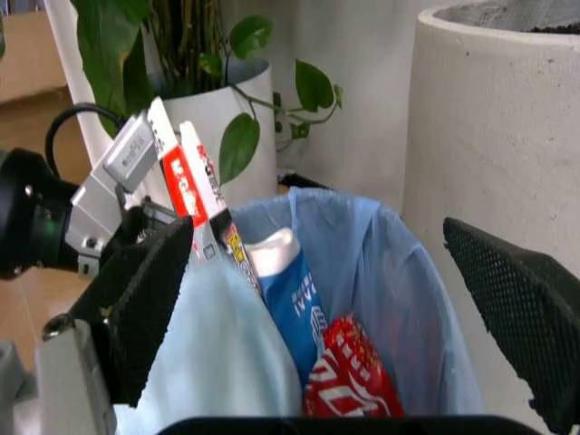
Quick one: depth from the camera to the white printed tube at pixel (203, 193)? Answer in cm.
The camera is 21.2 cm from the white printed tube at pixel (203, 193).
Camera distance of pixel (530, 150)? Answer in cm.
Somewhere near 18.4 cm.
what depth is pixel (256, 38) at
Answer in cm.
I'd say 50.8 cm.
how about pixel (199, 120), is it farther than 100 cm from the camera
nope
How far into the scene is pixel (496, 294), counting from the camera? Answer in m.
Close to 0.087 m.
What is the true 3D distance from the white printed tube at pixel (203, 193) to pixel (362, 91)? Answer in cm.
Just about 75.7 cm.
